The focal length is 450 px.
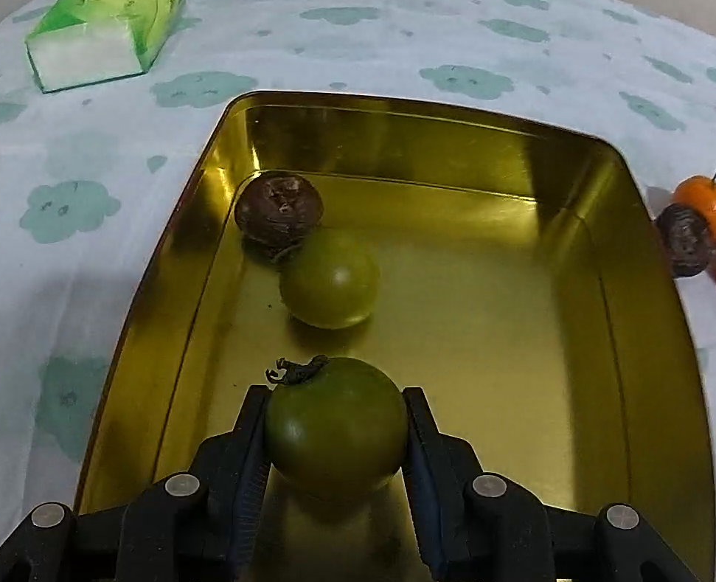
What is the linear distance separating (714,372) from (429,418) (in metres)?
0.173

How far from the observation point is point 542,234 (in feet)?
0.674

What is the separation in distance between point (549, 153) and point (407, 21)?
8.75 inches

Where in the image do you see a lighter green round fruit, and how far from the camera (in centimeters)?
(329, 280), 15.3 centimeters

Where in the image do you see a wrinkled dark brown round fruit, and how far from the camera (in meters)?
[278, 208], 0.178 meters

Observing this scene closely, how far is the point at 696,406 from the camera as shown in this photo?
11.1 cm

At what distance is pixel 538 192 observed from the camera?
20.8cm

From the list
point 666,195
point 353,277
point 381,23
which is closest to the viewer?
point 353,277

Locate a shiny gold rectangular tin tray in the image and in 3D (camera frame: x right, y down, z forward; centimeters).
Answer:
(652, 343), at (11.0, 2.0, 14.3)

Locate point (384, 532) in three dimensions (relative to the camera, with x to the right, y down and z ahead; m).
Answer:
(0.009, 0.079, 0.133)

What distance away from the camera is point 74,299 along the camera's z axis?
17.2cm

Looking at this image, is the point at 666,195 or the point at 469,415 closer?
the point at 469,415

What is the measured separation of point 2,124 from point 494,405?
36.4cm

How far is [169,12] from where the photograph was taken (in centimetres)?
28.1

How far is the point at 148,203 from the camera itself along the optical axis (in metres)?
0.204

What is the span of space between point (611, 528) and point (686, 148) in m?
0.332

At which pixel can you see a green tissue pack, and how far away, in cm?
(108, 18), 23.2 cm

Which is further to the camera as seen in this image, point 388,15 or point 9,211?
point 388,15

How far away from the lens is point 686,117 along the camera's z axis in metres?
0.299

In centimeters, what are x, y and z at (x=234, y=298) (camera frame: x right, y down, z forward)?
(-5.0, 0.3, 17.7)

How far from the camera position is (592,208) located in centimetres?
19.8
